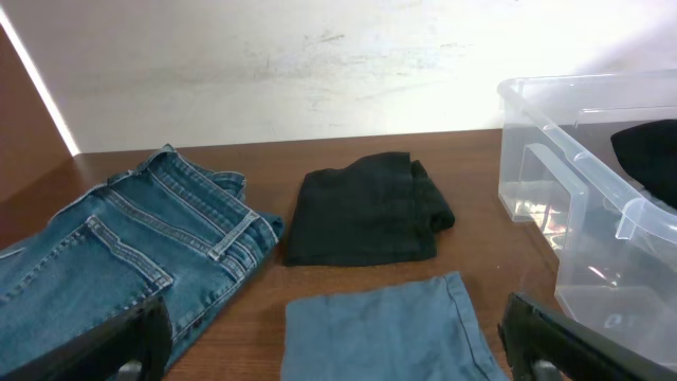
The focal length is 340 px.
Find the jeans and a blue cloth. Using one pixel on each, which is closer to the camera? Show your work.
Jeans: at (116, 264), depth ≈ 31.6 cm
Blue cloth: at (382, 333), depth ≈ 23.5 cm
Depths: 23.5 < 31.6
Closer: blue cloth
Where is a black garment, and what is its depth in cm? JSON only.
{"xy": [364, 212], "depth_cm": 39.8}
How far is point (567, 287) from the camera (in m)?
0.276
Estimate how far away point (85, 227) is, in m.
0.353
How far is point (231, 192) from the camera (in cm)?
39.7
